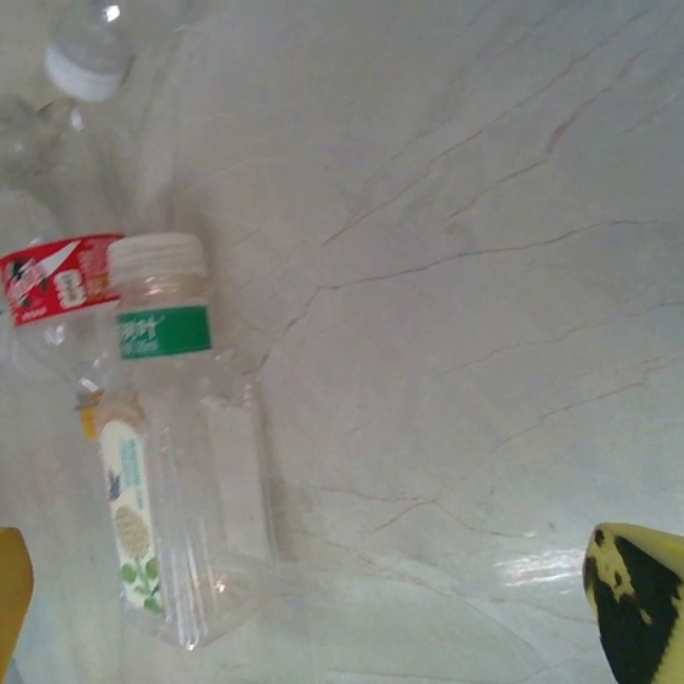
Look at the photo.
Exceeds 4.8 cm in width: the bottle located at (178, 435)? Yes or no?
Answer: yes
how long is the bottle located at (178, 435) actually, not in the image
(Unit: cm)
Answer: Somewhere around 16.2 cm.
